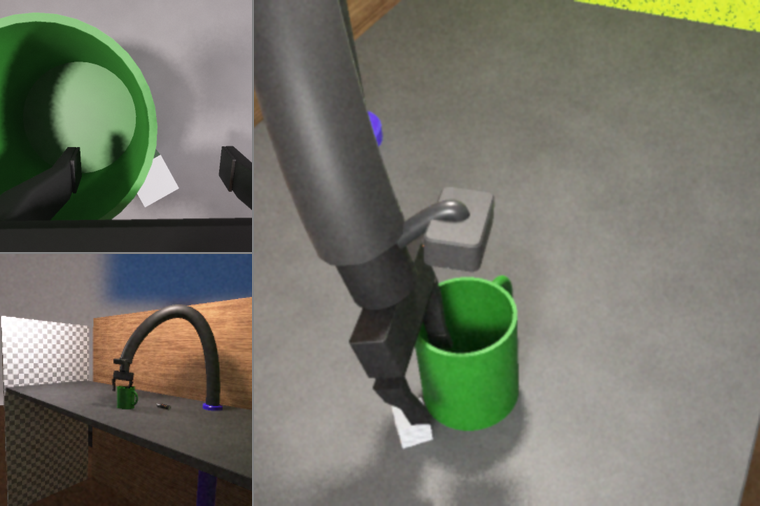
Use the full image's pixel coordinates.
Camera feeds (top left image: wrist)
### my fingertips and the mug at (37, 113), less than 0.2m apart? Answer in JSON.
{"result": true}

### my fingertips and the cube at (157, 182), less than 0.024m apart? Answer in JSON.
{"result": false}

